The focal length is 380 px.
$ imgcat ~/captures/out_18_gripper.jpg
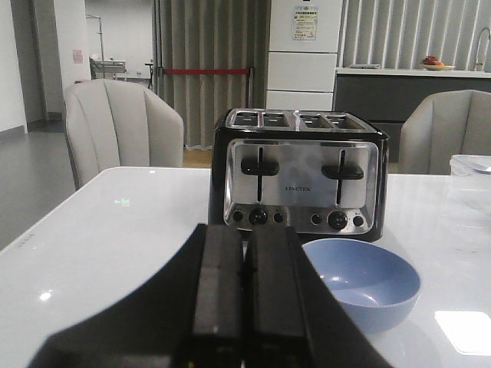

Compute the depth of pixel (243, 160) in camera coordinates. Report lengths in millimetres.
around 527 millimetres
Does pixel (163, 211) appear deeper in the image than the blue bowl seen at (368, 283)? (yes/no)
yes
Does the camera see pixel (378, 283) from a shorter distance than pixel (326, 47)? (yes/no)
yes
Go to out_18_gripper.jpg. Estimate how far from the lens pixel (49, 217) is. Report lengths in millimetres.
around 639 millimetres
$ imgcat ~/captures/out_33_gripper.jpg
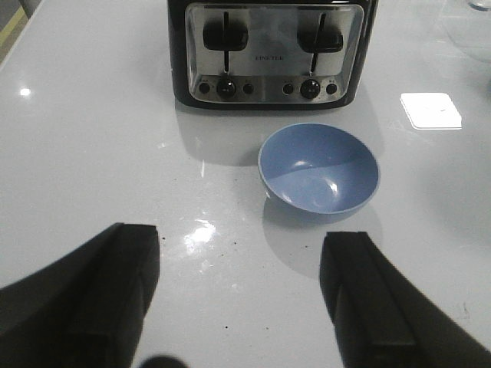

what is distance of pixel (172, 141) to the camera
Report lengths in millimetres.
around 509 millimetres
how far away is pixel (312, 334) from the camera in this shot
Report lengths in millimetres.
around 352 millimetres
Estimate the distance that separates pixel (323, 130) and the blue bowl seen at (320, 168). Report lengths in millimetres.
around 49 millimetres
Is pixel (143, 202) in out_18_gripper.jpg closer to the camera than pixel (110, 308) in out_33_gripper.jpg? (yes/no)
no
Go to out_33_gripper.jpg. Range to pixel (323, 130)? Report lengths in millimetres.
around 460 millimetres
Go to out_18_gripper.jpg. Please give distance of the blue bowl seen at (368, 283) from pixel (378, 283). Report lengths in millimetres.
around 12 millimetres
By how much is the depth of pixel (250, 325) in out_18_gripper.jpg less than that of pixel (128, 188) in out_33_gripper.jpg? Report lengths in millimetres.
380 millimetres
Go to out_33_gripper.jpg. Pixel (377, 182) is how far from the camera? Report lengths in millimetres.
around 398 millimetres
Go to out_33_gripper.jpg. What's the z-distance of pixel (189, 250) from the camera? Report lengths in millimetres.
around 403 millimetres
